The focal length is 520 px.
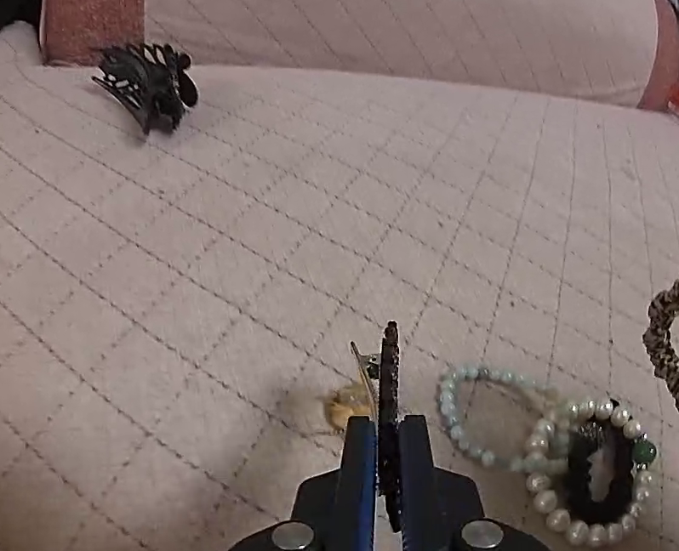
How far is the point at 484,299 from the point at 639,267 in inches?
5.69

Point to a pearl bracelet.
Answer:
(592,519)

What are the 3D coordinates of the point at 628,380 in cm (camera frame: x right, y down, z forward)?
(15.0, 5.5, 23.9)

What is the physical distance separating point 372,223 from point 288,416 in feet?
0.426

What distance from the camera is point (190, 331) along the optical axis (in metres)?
0.208

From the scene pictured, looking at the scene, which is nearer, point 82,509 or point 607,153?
point 82,509

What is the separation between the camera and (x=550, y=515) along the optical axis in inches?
6.80

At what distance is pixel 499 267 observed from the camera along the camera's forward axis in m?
0.283

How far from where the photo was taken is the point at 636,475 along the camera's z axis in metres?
0.187

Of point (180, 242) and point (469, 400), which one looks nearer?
point (469, 400)

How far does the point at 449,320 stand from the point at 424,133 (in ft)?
0.608

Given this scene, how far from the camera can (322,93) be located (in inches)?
15.77

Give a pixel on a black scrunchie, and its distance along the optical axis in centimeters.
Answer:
(601,473), 18.7 centimeters

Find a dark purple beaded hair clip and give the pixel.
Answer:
[390,383]

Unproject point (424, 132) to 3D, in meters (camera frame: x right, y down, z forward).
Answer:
(0.063, -0.109, 0.381)

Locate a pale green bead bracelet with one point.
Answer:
(482, 405)

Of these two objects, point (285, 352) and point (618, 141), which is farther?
point (618, 141)

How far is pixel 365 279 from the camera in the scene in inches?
9.92

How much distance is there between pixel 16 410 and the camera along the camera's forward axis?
16.3 cm

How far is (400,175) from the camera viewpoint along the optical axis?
327 mm

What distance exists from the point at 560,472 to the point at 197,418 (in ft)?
0.473
